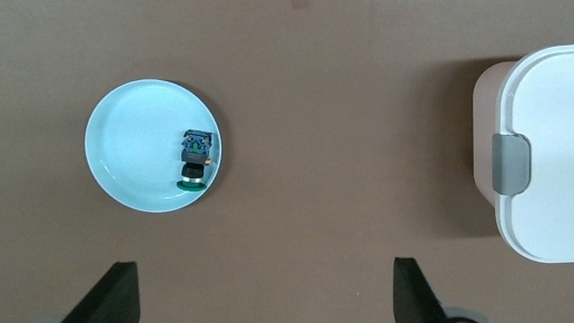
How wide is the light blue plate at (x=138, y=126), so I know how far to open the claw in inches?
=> 7.3 inches
